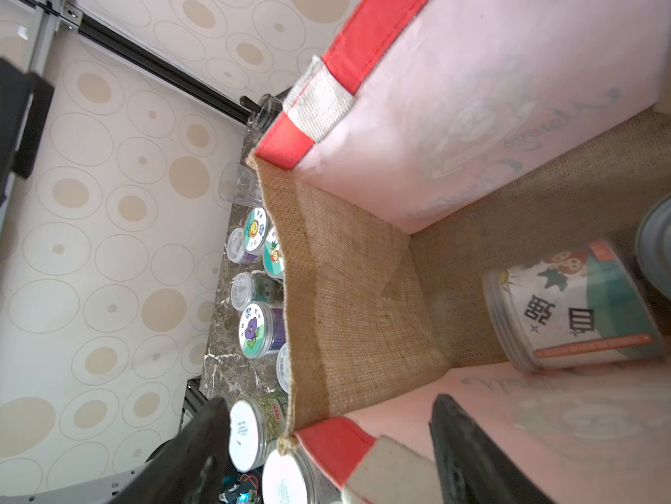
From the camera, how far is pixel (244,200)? The camera is 24.6 inches from pixel (244,200).
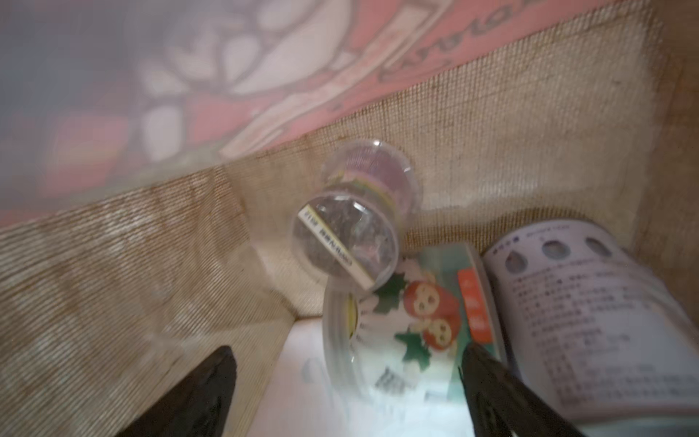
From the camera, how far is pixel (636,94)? The camera is 4.4 inches from pixel (636,94).
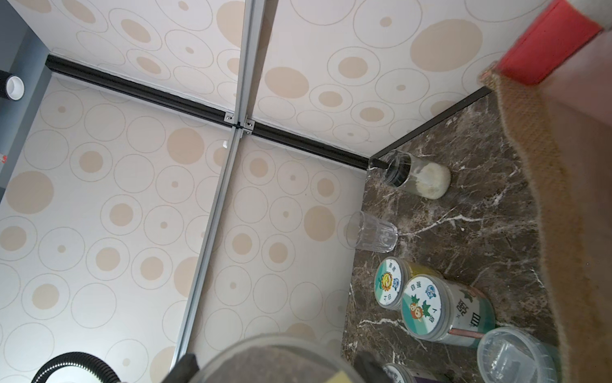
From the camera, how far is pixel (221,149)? The camera is 31.8 inches from pixel (221,149).
